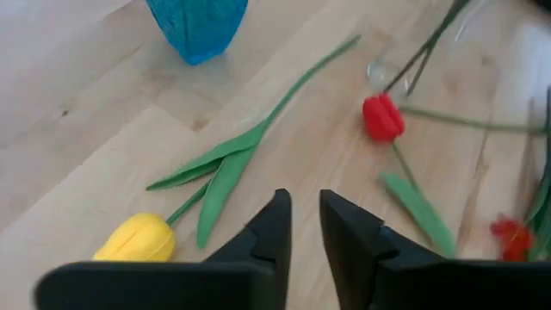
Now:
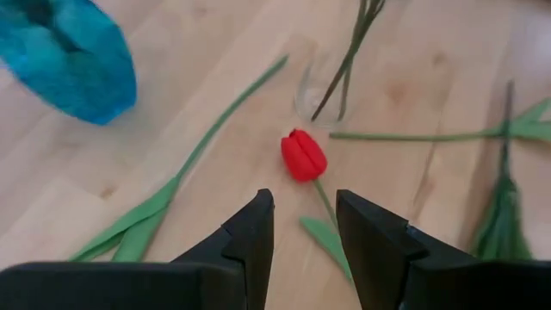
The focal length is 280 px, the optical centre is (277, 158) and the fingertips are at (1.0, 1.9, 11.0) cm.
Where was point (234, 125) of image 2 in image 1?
[314, 86]
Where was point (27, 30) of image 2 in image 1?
out of view
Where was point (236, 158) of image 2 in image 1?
[317, 114]
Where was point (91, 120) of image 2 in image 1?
[185, 58]
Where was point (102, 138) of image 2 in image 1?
[193, 77]
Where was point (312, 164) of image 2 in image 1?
[396, 124]
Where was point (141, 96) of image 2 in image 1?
[229, 47]
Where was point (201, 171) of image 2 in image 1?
[286, 120]
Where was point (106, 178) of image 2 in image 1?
[195, 113]
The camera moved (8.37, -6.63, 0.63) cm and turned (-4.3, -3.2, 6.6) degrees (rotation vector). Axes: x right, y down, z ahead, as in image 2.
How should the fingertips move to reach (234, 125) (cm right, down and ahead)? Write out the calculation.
In image 1: (314, 86)
Lens distortion: small
Corrected for the turn = (314, 86) rotated by (4.3, 3.2, -6.6) degrees = (321, 58)
Shift in x = 321 − 234 = 87 px
Pixels from centre = 321 − 277 = 44 px
Depth = (focal length × move right − pixels from centre × move ahead) / shift = (280 × 8.37 − 44 × 0.63) / 87 = (2343.6 − 27.72) / 87 = 2315.88 / 87 = 26.6 cm
Right of the camera = (x − centre x) × depth / focal length = (234 − 277) × 26.6 / 280 = -4.1 cm
Down from the camera = (y − centre y) × depth / focal length = (125 − 158) × 26.6 / 280 = -3.1 cm
Offset = (right, down, depth) − fingertips = (-4.1, -3.1, 26.6) − (1.0, 1.9, 11.0) = (-5.1, -5.0, 15.6) cm
Would the fingertips close on that exact spot? no
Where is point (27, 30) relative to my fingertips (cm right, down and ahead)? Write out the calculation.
In image 1: out of view, so can't triangulate
Depth ≈ 16.5 cm
Right of the camera ≈ -14.9 cm
Down from the camera ≈ -7.6 cm
Offset = (right, down, depth) − fingertips = (-14.9, -7.6, 16.5) − (1.0, 1.9, 11.0) = (-15.9, -9.5, 5.5) cm
Would the fingertips close on that exact spot? no
